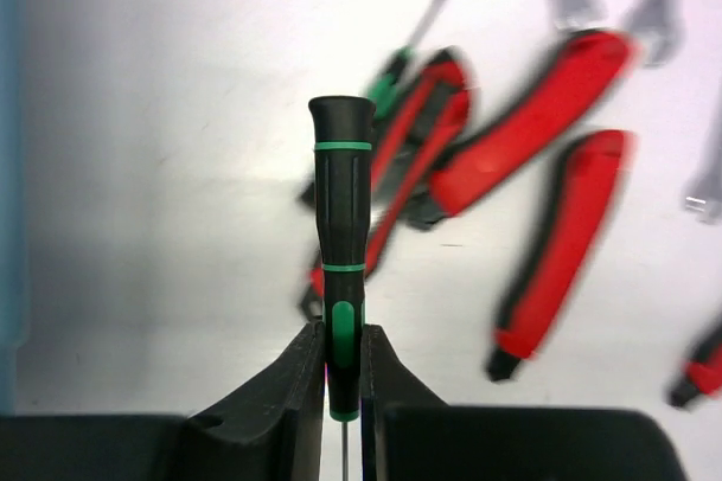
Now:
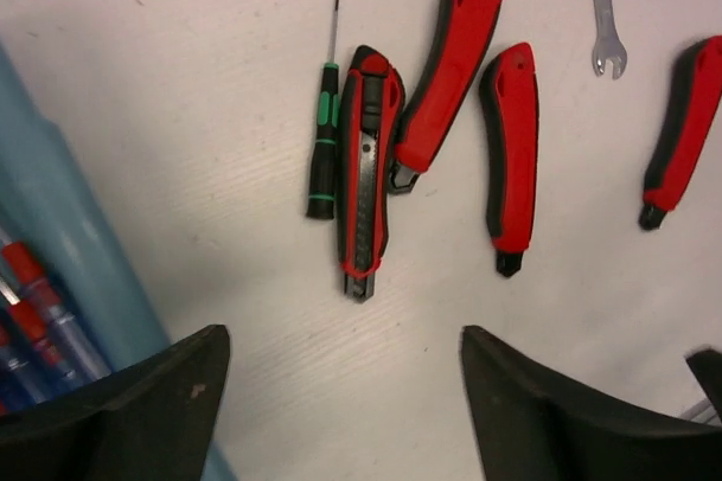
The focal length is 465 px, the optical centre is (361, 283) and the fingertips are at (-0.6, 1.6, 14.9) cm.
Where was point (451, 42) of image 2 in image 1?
[545, 92]
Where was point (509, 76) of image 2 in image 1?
[596, 159]
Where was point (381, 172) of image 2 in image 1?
[405, 190]
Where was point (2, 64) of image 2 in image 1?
out of view
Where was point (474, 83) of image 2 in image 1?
[555, 149]
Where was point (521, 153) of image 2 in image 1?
[568, 249]
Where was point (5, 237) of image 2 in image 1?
out of view
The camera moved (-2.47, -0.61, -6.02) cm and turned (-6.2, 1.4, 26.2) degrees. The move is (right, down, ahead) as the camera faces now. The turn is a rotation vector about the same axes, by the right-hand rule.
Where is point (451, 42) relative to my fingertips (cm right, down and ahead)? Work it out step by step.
In image 1: (545, 92)
Lens distortion: small
With the camera's turn undone = (545, 92) rotated by (6.2, -1.4, -26.2) degrees = (423, -31)
Parallax in y = -31 − 42 = -73 px
Pixels from centre = -31 − 283 = -314 px
Depth = (focal length × move down − pixels from centre × move ahead) ÷ parallax = (465 × (-0.61) − (-314) × (-6.02)) ÷ (-73) = (-283.65 − 1890.28) ÷ (-73) = -2173.93 ÷ (-73) = 29.8 cm
Right of the camera ≈ 5.8 cm
Down from the camera ≈ -15.7 cm
From the fingertips = (right, down, depth) − fingertips = (5.8, -15.7, 29.8) − (-0.6, 1.6, 14.9) = (6.4, -17.3, 14.9) cm
If I closed now, would that point be between the fingertips? no
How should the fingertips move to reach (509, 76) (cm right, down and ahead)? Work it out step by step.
In image 1: (596, 159)
Lens distortion: small
With the camera's turn undone = (596, 159) rotated by (6.2, -1.4, -26.2) degrees = (500, 13)
Parallax in y = 13 − 76 = -63 px
Pixels from centre = 13 − 283 = -270 px
Depth = (focal length × move down − pixels from centre × move ahead) ÷ parallax = (465 × (-0.61) − (-270) × (-6.02)) ÷ (-63) = (-283.65 − 1625.4) ÷ (-63) = -1909.05 ÷ (-63) = 30.3 cm
Right of the camera ≈ 9.8 cm
Down from the camera ≈ -13.7 cm
From the fingertips = (right, down, depth) − fingertips = (9.8, -13.7, 30.3) − (-0.6, 1.6, 14.9) = (10.4, -15.3, 15.4) cm
If I closed now, would that point be between the fingertips? no
